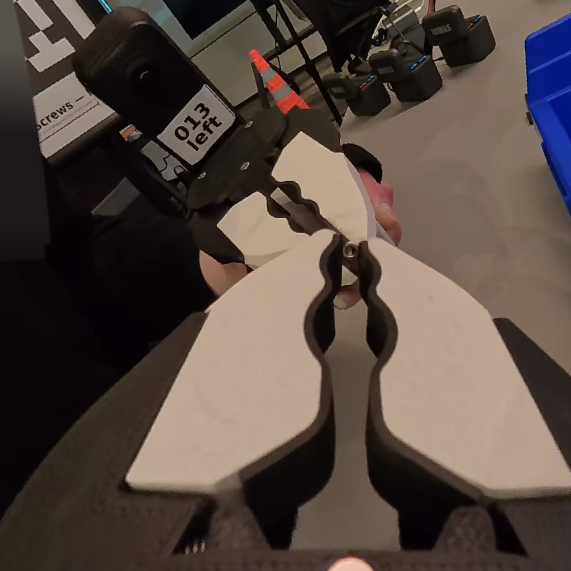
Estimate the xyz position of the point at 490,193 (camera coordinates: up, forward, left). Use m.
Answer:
(0.085, 0.391, -0.188)

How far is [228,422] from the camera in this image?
0.249ft

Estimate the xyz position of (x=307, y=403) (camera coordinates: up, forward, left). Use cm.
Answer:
(-1.9, 7.7, -0.5)

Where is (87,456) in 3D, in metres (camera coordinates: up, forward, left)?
(-0.025, 0.074, 0.028)

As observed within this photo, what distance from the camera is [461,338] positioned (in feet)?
0.283

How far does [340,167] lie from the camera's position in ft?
0.625

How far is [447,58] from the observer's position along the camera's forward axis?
0.695m

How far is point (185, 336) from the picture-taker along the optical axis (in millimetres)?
94

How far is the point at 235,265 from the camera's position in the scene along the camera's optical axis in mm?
332

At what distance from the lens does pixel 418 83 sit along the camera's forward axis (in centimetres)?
64.9

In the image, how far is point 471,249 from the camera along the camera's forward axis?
1.158ft

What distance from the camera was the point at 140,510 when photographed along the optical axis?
0.217ft
